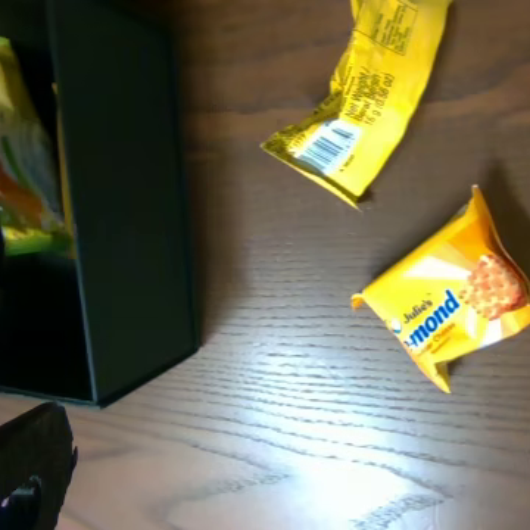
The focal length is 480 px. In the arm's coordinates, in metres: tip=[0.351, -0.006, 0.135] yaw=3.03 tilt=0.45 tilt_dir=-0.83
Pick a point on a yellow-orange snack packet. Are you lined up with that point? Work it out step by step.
Yellow-orange snack packet: at (455, 301)
Where the gripper would land: (393, 306)
Gap right in the image: about 0.026 m
Gap up in the image: about 0.005 m
Image right, in the arm's axes = (cos(yaw), sin(yaw)) = (cos(3.03), sin(3.03)) = (-0.994, 0.111)
Image up, in the arm's axes = (-sin(yaw), cos(yaw)) = (-0.111, -0.994)
Move = gap right * image right + gap up * image up = 0.026 * (-0.994, 0.111) + 0.005 * (-0.111, -0.994) = (-0.026, -0.002) m
New position = tip + move = (0.351, -0.006) + (-0.026, -0.002) = (0.325, -0.008) m
Distance to move = sqrt((-0.026)^2 + (-0.002)^2) = 0.026 m
Lined up (within 0.02 m)? 0.026 >= 0.02, so no
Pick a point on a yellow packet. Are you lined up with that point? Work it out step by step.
Yellow packet: at (8, 137)
Where the gripper would land: (393, 306)
Gap right in the image: about -0.209 m
Gap up in the image: about 0.080 m
Image right, in the arm's axes = (cos(yaw), sin(yaw)) = (cos(3.03), sin(3.03)) = (-0.994, 0.111)
Image up, in the arm's axes = (-sin(yaw), cos(yaw)) = (-0.111, -0.994)
Move = gap right * image right + gap up * image up = -0.209 * (-0.994, 0.111) + 0.080 * (-0.111, -0.994) = (0.199, -0.103) m
New position = tip + move = (0.351, -0.006) + (0.199, -0.103) = (0.550, -0.109) m
Distance to move = sqrt(0.199^2 + (-0.103)^2) = 0.224 m
Lined up (within 0.02 m)? 0.224 >= 0.02, so no
